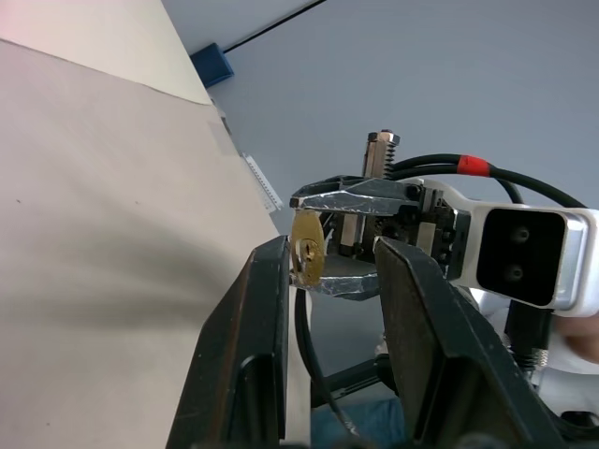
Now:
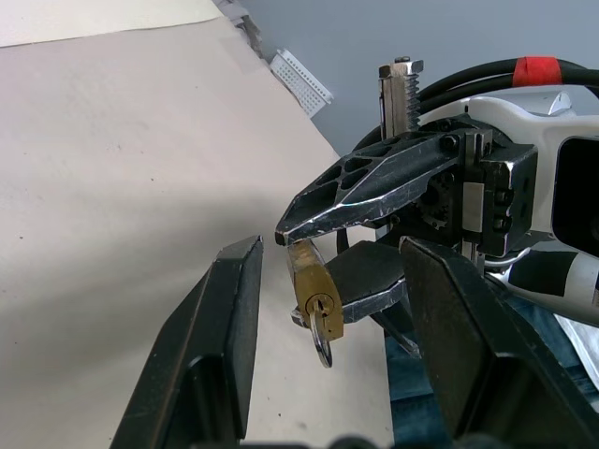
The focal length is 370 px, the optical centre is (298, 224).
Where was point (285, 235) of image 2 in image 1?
moved
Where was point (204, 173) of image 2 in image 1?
[180, 218]
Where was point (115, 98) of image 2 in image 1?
[121, 128]
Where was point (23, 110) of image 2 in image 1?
[48, 105]
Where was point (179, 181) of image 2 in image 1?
[158, 216]
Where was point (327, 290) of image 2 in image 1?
moved
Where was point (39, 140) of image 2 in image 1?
[54, 133]
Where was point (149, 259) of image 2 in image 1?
[121, 270]
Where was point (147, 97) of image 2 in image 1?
[146, 139]
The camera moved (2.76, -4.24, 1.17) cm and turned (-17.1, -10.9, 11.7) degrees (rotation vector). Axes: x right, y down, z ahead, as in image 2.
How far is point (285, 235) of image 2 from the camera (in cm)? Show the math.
Match in image 1: it moved, so can't triangulate
Estimated depth ≈ 10.7 cm
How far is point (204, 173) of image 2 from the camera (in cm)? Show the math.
Match in image 1: (180, 218)
Lens distortion: small
With the camera's turn undone = (180, 218) rotated by (17.1, 10.9, -11.7) degrees = (241, 124)
Shift in y = 124 - 173 = -49 px
Pixels from centre = 124 - 224 = -100 px
Depth = (focal length * move down - pixels from centre * move ahead) / shift = (370 * (-4.24) - (-100) * 1.17) / (-49) = (-1568.8 - (-117)) / (-49) = -1451.8 / (-49) = 29.6 cm
